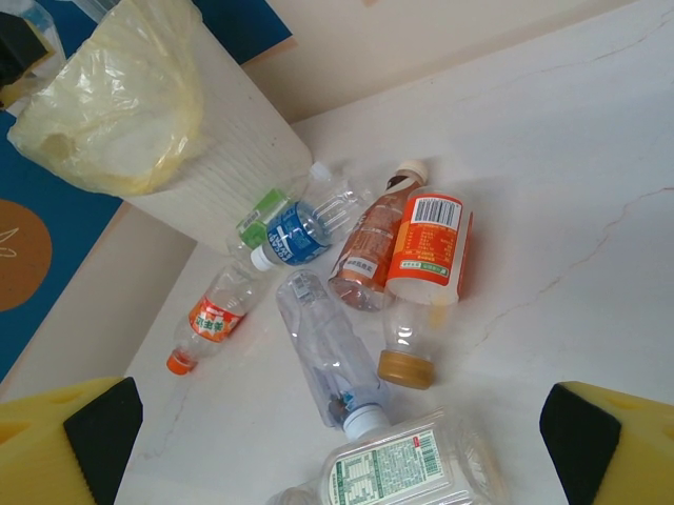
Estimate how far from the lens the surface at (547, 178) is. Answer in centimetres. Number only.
34.9
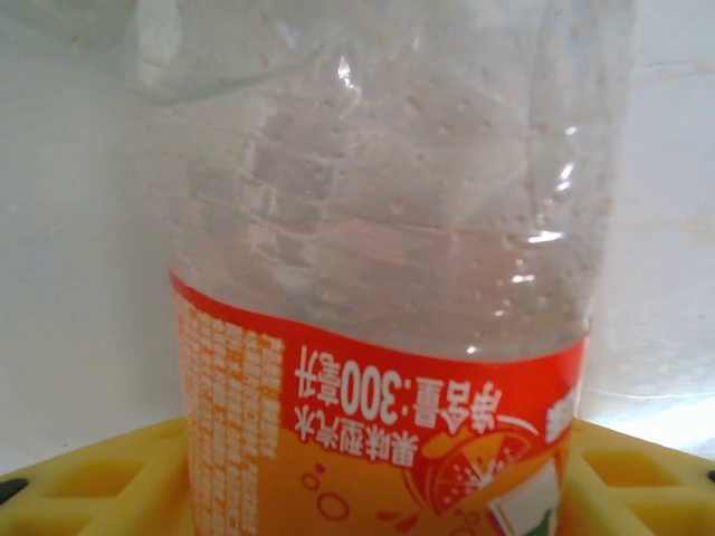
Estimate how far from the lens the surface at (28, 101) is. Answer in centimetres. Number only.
10.1
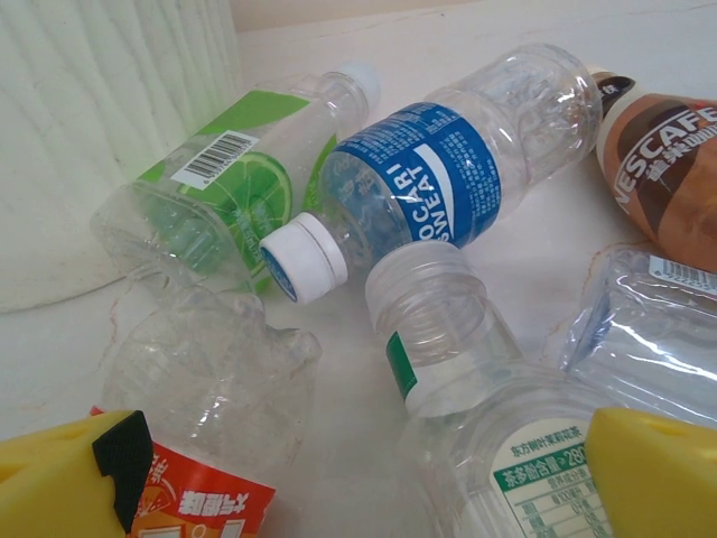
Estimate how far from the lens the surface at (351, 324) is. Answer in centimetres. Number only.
18.4
